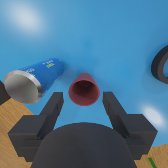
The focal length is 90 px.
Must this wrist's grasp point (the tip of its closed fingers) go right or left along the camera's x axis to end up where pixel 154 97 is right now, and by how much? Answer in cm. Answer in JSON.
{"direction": "right", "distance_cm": 21.7}

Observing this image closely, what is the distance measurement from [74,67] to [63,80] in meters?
0.052

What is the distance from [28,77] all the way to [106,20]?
19.8cm

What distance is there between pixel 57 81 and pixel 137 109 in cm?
27.5

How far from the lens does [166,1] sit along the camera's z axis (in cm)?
17.6

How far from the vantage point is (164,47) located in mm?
209

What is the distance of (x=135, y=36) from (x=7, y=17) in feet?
0.980

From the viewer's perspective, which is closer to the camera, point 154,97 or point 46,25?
point 46,25

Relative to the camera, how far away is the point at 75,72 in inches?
9.62

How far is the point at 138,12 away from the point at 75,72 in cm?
19.4

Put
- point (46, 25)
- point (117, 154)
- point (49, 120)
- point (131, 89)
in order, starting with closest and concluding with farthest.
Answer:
point (117, 154) → point (49, 120) → point (46, 25) → point (131, 89)

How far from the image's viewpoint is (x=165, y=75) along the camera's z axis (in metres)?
0.238

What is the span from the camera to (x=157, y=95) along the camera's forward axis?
0.264 meters

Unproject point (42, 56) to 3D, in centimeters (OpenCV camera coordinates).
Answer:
(-10.9, -7.3, 22.9)

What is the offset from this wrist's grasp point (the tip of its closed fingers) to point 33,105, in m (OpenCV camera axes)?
(-0.172, 0.053, 0.162)

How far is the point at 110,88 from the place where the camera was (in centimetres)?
26.0

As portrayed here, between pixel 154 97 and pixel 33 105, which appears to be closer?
pixel 154 97

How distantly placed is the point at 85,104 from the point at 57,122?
0.636 ft

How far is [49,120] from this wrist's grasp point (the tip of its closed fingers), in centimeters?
6.4

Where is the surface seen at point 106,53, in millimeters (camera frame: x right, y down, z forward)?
(57, -78, 220)

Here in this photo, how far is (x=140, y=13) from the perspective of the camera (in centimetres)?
18.6

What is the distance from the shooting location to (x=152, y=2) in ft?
0.583

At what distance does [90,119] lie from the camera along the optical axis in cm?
31.3

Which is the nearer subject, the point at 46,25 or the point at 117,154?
the point at 117,154

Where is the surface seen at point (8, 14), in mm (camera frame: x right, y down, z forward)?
(-169, -157, 195)

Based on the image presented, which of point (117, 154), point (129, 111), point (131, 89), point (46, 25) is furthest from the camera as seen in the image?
point (129, 111)

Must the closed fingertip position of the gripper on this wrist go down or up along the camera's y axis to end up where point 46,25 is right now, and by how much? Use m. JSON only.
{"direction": "up", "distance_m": 0.156}
